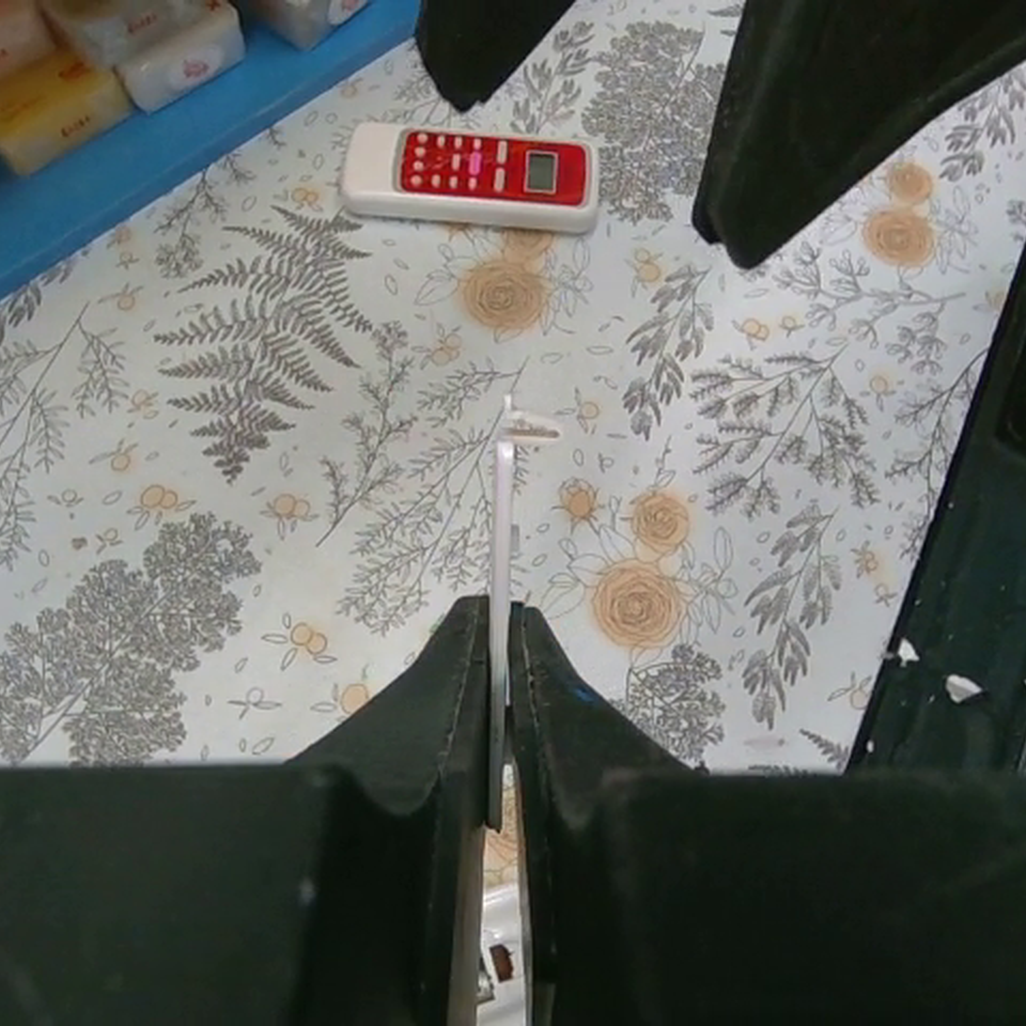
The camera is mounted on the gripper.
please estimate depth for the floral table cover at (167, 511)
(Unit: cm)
Around 37.6cm.
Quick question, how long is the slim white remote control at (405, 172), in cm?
Around 13.1cm.
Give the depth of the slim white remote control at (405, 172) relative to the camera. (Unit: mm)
Around 432mm.
